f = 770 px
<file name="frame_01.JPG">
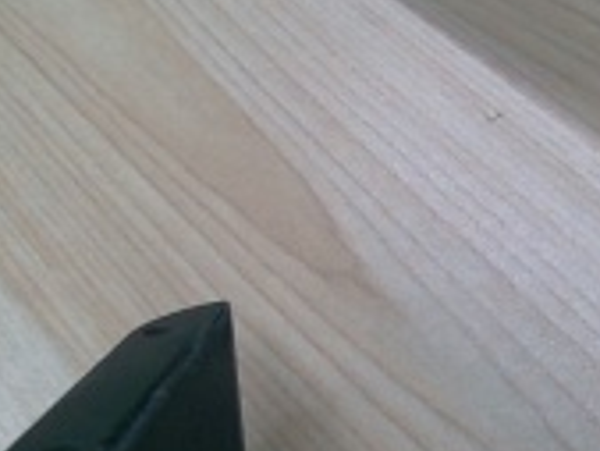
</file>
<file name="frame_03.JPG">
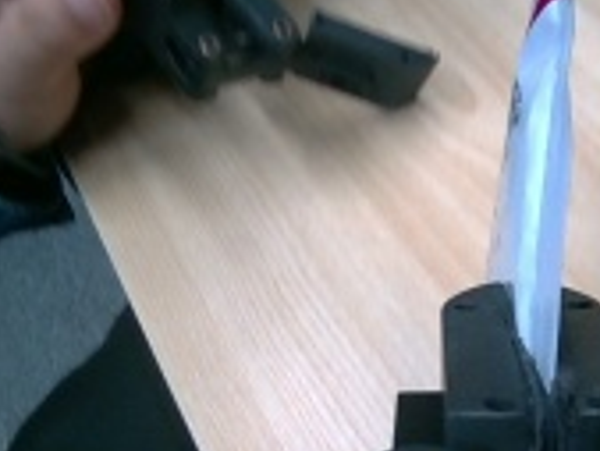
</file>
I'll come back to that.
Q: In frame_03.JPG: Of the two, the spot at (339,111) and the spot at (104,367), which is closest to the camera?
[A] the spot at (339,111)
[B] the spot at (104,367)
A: [A]
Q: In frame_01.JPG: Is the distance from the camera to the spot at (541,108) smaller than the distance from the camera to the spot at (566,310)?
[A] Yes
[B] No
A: [B]
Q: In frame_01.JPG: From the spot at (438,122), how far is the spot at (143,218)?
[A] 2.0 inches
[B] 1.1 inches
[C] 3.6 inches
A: [A]
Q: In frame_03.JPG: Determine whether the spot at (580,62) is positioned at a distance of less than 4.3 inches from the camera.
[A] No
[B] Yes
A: [A]
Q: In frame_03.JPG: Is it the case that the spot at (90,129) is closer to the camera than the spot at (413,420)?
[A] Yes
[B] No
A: [B]
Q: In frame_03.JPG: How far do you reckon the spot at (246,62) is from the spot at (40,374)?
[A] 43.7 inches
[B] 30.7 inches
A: [A]
